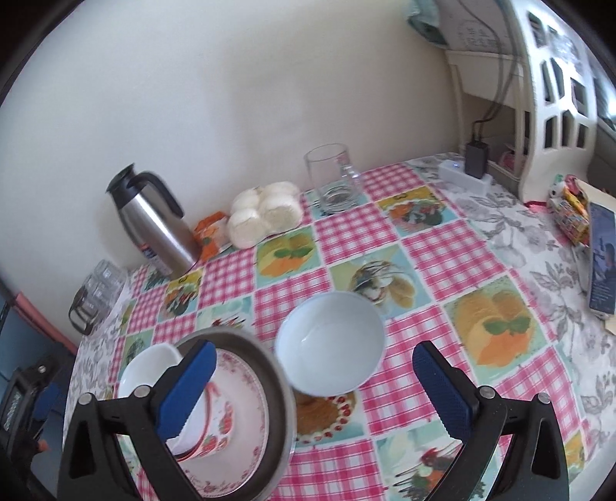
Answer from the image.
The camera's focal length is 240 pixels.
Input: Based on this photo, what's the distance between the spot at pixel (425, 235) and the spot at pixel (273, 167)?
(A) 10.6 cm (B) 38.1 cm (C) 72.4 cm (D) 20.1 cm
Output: (B) 38.1 cm
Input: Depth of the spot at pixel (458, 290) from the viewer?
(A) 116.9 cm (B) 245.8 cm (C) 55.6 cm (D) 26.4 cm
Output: (D) 26.4 cm
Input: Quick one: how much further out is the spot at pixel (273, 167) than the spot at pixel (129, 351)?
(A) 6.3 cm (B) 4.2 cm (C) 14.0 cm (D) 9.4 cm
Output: (C) 14.0 cm
